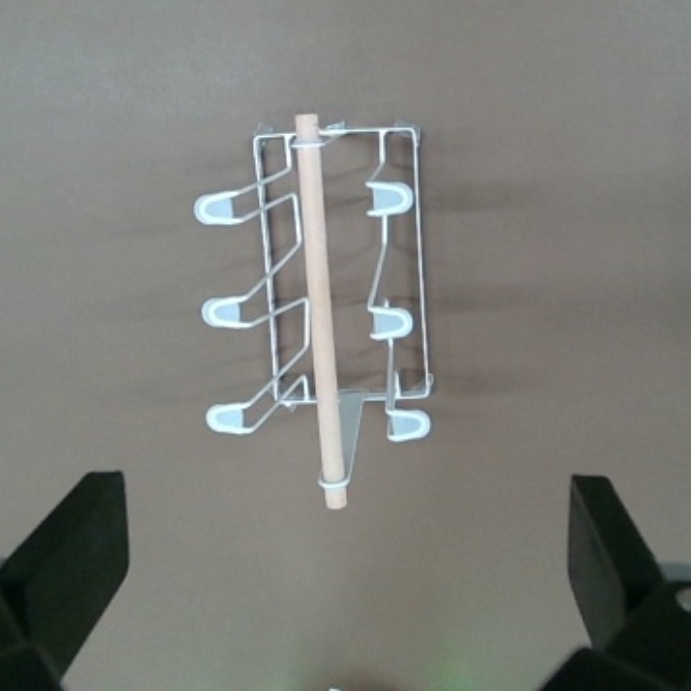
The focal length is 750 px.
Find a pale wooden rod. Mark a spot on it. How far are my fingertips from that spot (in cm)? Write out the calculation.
Where the fingertips would meet: at (348, 520), depth ≈ 16.4 cm
Pale wooden rod: at (322, 324), depth ≈ 45.7 cm
Ahead = object depth − fingertip depth = 45.7 − 16.4 = 29.3 cm
Right of the fingertips ≈ -3.4 cm
Down from the fingertips ≈ -0.9 cm
Distance = √(ahead² + right² + down²) = √(29.3² + (-3.4)² + (-0.9)²) = 29.5 cm
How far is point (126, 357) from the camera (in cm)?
65.0
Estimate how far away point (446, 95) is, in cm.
60.8
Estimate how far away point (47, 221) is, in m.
0.633
